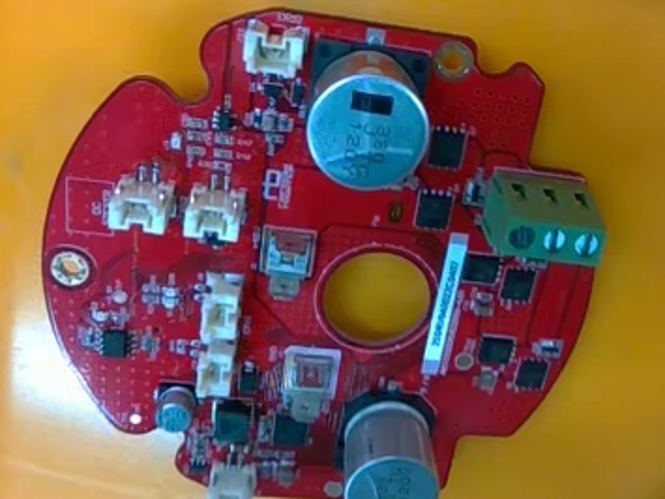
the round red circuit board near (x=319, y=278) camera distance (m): 0.124
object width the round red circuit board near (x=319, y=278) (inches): 3.6
